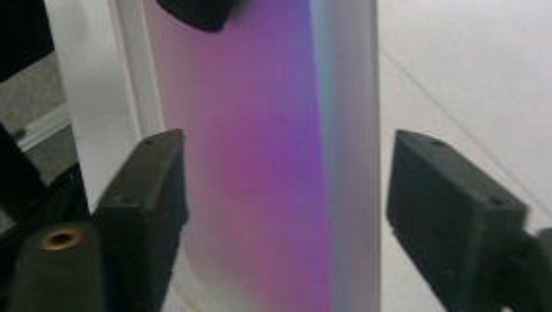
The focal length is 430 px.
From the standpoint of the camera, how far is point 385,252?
7.80 inches

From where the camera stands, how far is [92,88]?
30.5 cm

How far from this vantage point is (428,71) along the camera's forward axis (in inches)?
9.47

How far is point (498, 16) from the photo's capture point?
0.25 metres

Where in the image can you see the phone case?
[276, 151]

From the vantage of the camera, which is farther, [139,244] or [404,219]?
[404,219]

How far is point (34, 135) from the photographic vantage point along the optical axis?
121.7 cm

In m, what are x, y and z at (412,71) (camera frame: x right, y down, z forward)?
(0.077, -0.048, 0.243)

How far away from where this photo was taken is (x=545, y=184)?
0.20 m

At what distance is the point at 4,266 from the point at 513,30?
0.38 meters

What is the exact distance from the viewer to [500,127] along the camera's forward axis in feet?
0.70

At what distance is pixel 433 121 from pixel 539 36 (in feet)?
0.25

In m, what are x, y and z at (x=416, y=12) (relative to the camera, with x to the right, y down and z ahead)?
(0.086, -0.089, 0.264)

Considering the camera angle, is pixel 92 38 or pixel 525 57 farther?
pixel 92 38

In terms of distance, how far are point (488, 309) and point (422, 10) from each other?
0.23 m

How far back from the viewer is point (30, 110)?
4.190ft

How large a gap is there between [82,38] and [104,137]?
4.55 inches

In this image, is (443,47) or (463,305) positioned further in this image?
(443,47)
